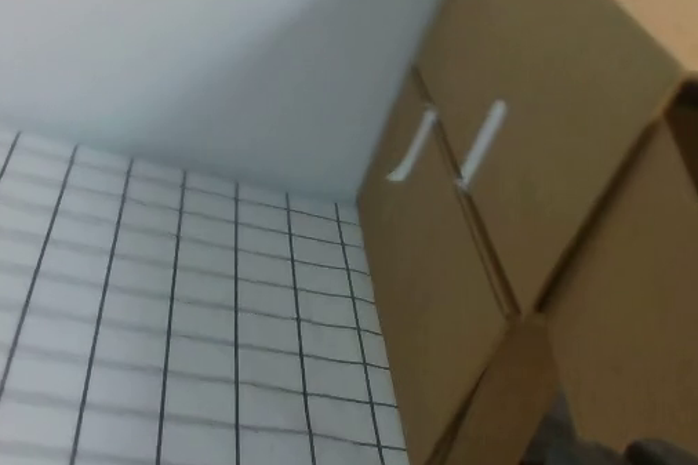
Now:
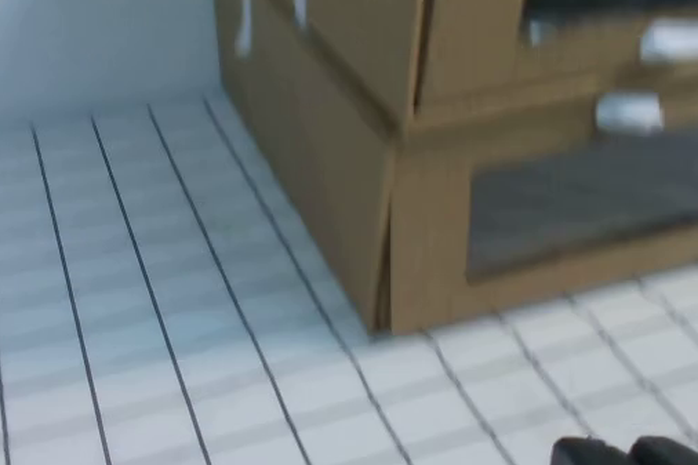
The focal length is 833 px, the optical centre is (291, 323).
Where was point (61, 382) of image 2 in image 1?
[133, 410]
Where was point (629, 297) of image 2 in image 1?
out of view
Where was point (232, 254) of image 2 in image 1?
[317, 354]
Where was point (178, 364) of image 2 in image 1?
[238, 435]
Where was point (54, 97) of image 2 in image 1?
[211, 153]
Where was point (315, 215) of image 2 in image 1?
[404, 351]
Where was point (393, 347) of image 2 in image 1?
out of view
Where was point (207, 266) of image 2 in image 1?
[292, 356]
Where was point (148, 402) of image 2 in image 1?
[201, 458]
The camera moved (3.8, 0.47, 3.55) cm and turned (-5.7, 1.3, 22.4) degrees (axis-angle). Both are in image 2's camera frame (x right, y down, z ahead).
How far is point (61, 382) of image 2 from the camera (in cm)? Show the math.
Match in image 1: (133, 410)
Lens distortion: small
Corrected for the turn = (133, 410) rotated by (5.7, -1.3, -22.4) degrees = (144, 386)
Parallax in x = 144 - 61 = 83 px
Pixels from centre = 144 - 291 = -147 px
Depth = (focal length * move right - pixels from centre * move ahead) / parallax = (833 * 3.8 - (-147) * 3.55) / 83 = (3165.4 - (-521.85)) / 83 = 3687.25 / 83 = 44.4 cm
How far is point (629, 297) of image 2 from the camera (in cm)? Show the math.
Match in image 1: out of view, so can't triangulate
Depth by eye ≈ 49.4 cm
